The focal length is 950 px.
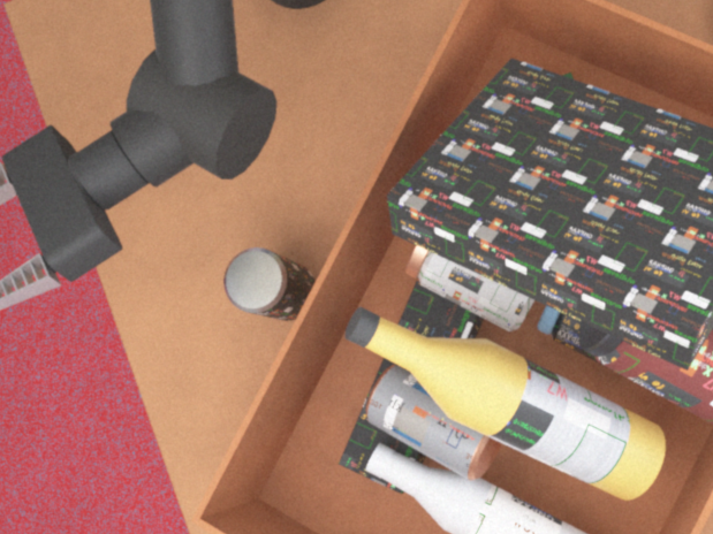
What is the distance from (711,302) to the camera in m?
0.691

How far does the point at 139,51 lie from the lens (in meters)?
1.152

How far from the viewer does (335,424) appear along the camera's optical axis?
40.90 inches

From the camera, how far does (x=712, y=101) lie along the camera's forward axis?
3.108 ft

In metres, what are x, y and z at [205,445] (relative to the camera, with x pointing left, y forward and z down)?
(0.168, 1.072, 0.200)

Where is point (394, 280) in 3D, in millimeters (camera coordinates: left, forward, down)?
(-42, 1044, 15)

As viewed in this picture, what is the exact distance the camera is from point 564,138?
2.680 ft

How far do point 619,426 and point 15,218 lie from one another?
4.471 ft

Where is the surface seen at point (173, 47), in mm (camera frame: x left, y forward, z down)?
(146, 770, -175)

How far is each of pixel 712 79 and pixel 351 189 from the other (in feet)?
1.305

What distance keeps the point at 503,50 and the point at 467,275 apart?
299 mm

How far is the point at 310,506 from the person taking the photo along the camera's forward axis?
103.4 centimetres

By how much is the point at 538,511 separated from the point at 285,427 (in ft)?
0.914

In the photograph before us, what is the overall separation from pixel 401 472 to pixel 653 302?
0.334 metres

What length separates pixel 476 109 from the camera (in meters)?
0.854

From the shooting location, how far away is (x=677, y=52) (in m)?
0.872

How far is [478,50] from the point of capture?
1003 mm
